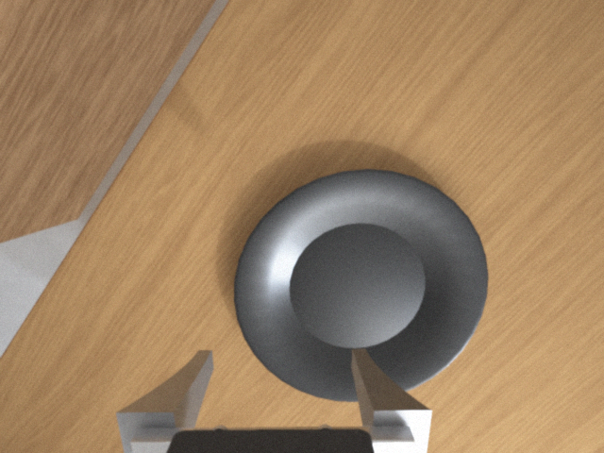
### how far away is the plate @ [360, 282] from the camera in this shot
Around 251 mm

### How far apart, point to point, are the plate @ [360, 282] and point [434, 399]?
Around 151 mm

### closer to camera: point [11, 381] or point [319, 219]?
Point [319, 219]

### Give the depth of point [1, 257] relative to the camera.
Around 918 mm

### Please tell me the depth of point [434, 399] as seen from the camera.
Around 288 mm

